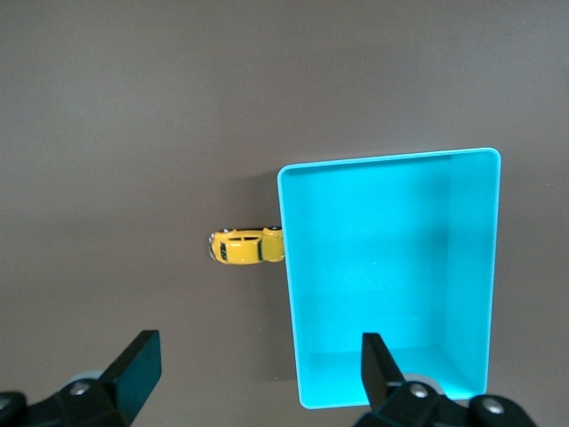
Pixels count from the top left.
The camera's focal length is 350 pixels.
<question>Tell me which of the yellow beetle car at x=247, y=246 and the spot at x=124, y=324 sits nearer to the lens.</question>
<answer>the yellow beetle car at x=247, y=246</answer>
<question>Tell me which of the turquoise bin at x=391, y=258 and the spot at x=472, y=194 sits nearer to the lens.</question>
<answer>the spot at x=472, y=194</answer>
<question>Tell me which of the spot at x=452, y=31 and the spot at x=53, y=313 sits nearer to the lens.</question>
<answer>the spot at x=452, y=31</answer>
